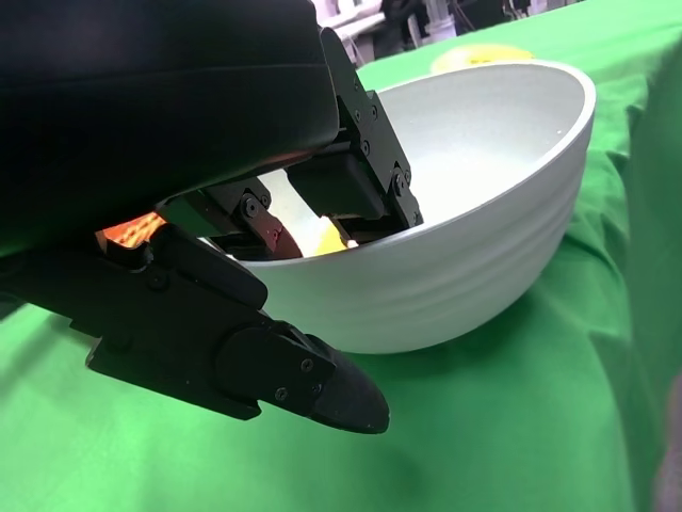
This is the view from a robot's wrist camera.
The range from the camera to the bowl seen at (478, 245) is 12.6 cm.
Relative to the camera, the spot at (531, 242) sits at a depth of 14.7 cm.
The z-distance from the camera to the spot at (4, 388) is 33.7 cm.
The estimated depth of the spot at (221, 309) from the camera is 7.5 cm.
Comparing the spot at (436, 287) and the spot at (542, 50), the smaller distance from the camera belongs to the spot at (436, 287).
As for the spot at (603, 239) and the spot at (548, 484), the farther away is the spot at (603, 239).
